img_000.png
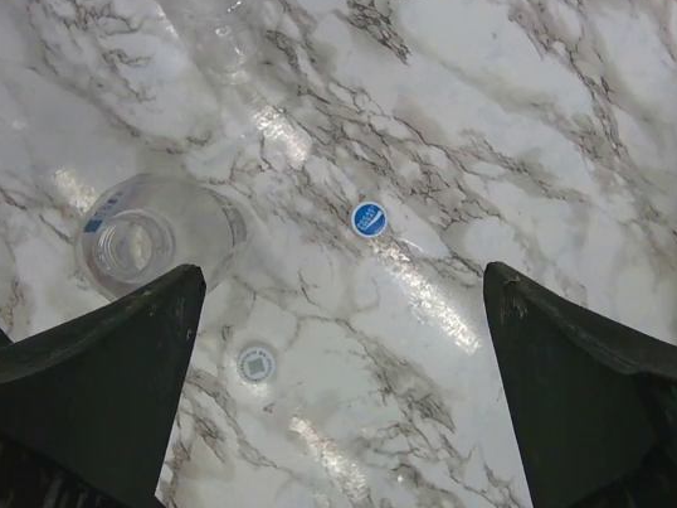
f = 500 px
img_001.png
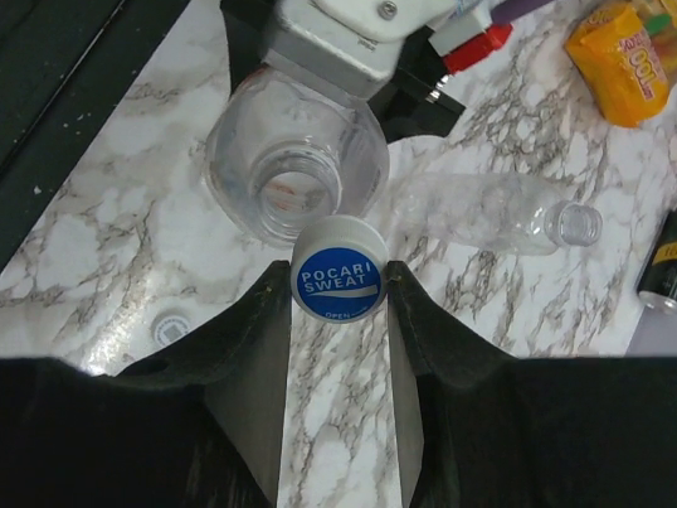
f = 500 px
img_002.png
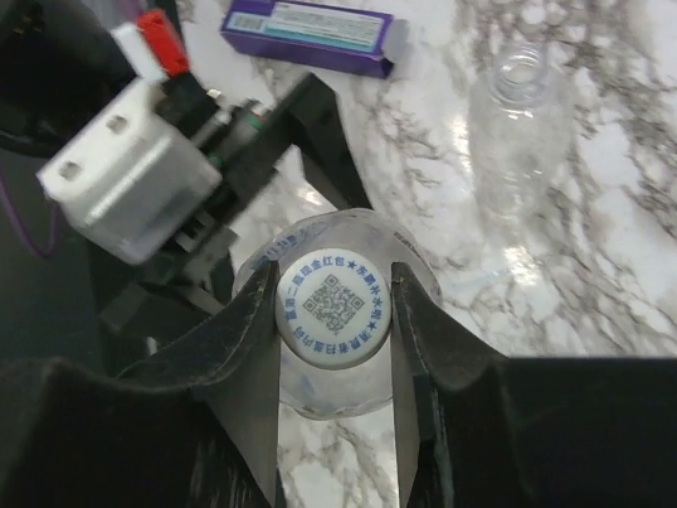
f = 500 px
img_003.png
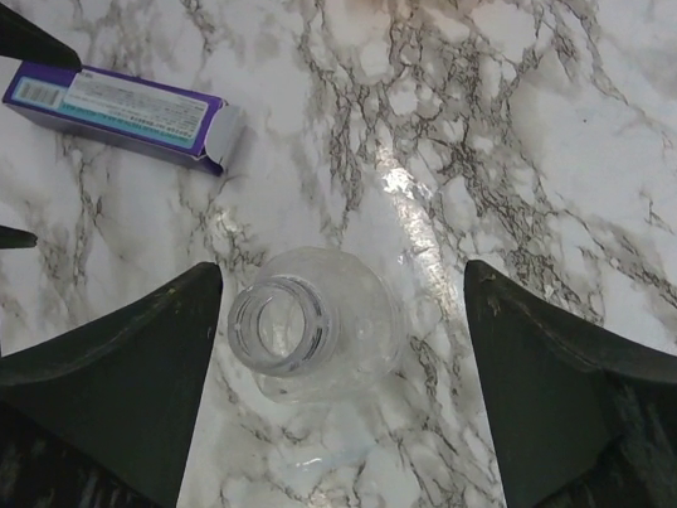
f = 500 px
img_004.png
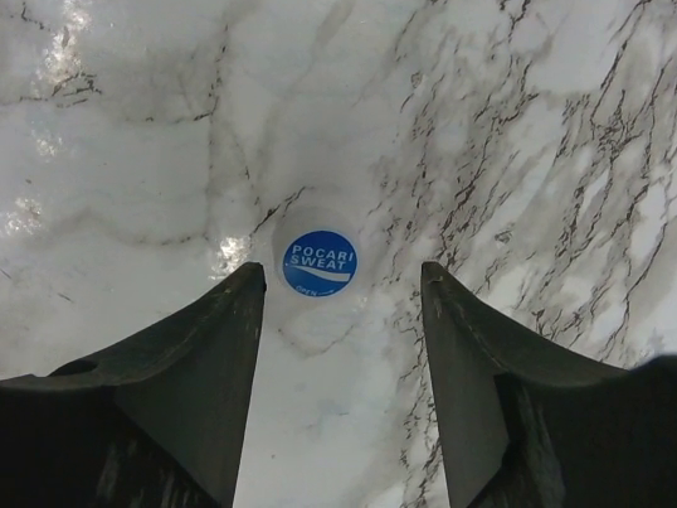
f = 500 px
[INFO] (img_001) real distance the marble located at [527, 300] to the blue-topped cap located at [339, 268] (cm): 51.4
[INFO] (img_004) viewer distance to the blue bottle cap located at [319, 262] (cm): 16.0
